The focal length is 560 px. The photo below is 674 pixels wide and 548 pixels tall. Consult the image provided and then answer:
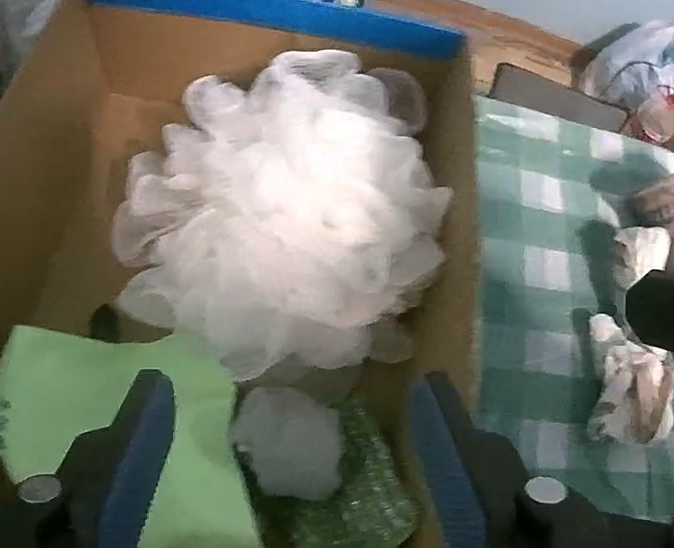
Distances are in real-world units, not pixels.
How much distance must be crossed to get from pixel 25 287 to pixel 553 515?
291 millimetres

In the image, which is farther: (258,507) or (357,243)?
(258,507)

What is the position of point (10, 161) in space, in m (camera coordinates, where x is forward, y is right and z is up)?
(0.237, -0.161, 0.054)

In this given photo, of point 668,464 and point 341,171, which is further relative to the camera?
point 668,464

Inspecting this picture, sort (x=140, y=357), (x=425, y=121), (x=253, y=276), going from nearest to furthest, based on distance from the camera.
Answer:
(x=253, y=276) → (x=140, y=357) → (x=425, y=121)

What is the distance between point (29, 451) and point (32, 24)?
0.931ft

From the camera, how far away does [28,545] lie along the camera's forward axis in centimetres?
6.2

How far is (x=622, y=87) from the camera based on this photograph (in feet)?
3.94

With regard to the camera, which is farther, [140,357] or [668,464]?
[668,464]

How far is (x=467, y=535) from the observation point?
8.1 cm

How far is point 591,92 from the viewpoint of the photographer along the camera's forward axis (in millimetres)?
1298

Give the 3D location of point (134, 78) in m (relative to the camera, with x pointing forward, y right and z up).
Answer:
(0.337, -0.134, 0.130)

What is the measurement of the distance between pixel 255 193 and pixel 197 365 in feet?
0.34

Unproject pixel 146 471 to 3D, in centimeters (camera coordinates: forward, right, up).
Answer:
(9.5, -3.5, -3.8)

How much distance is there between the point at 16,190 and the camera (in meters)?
0.25

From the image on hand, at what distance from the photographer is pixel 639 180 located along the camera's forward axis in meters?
0.40

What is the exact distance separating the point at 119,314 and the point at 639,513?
0.36 m

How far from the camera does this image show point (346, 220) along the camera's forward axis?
226 millimetres

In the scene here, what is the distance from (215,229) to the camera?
0.22 m

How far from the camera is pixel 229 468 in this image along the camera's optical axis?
0.25 meters

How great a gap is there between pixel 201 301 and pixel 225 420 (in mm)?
72

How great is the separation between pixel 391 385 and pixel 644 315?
195mm

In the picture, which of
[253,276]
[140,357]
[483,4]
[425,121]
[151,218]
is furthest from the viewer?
[483,4]
